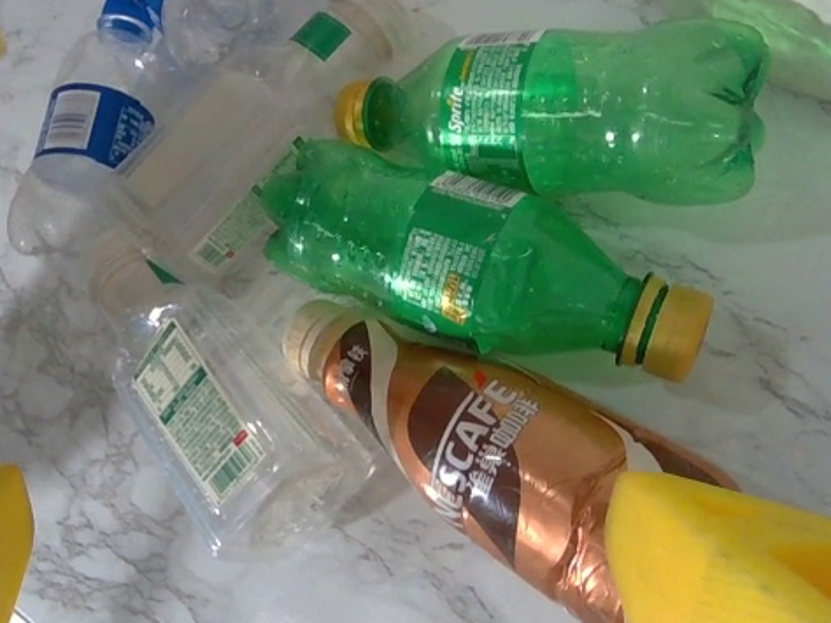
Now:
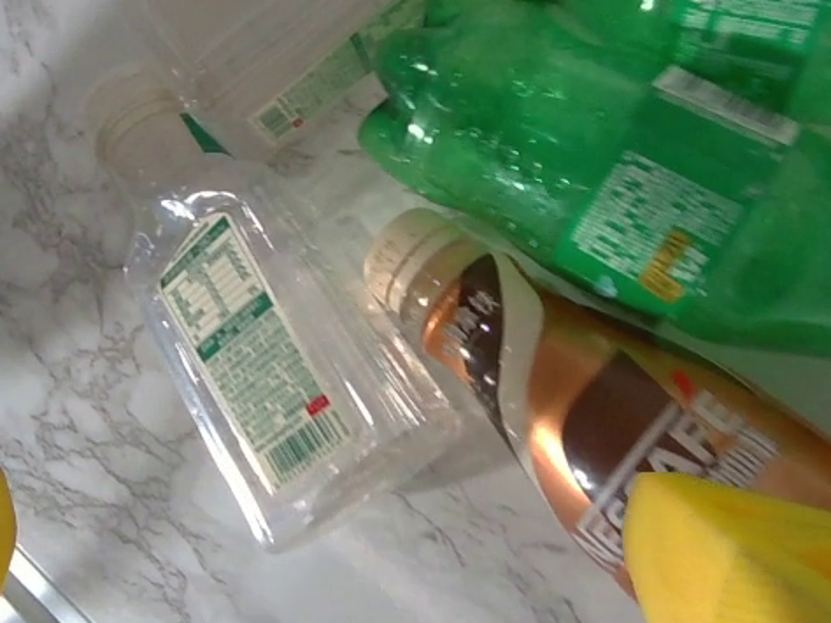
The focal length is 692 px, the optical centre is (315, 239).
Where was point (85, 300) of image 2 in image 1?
[94, 420]
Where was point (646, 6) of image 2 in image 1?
[429, 137]
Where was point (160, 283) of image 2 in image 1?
[134, 377]
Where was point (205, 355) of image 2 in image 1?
[166, 420]
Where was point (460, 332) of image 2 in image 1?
[345, 378]
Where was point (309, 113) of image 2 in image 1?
[237, 246]
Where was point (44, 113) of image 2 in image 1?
[57, 282]
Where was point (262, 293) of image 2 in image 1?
[199, 368]
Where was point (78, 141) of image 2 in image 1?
[82, 298]
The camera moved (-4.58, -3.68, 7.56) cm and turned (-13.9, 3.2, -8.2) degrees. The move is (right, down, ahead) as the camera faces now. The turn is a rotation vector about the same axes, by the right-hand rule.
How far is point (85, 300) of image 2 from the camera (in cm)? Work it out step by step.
Match in image 1: (94, 420)
Lens distortion: small
Corrected for the turn = (94, 420) rotated by (13.9, -3.2, 8.2) degrees = (46, 215)
Parallax in y = 215 - 300 = -85 px
Pixels from centre = 215 - 239 = -24 px
Depth = (focal length * move down - pixels from centre * move ahead) / parallax = (692 * (-3.68) - (-24) * 7.56) / (-85) = (-2546.56 - (-181.44)) / (-85) = -2365.12 / (-85) = 27.8 cm
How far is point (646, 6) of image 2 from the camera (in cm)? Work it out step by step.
Match in image 1: (429, 137)
Lens distortion: small
Corrected for the turn = (429, 137) rotated by (13.9, -3.2, 8.2) degrees = (422, -26)
Parallax in x = 422 - 646 = -224 px
Pixels from centre = 422 - 315 = 107 px
Depth = (focal length * move right - pixels from centre * move ahead) / parallax = (692 * (-4.58) - 107 * 7.56) / (-224) = (-3169.36 - 808.92) / (-224) = -3978.28 / (-224) = 17.8 cm
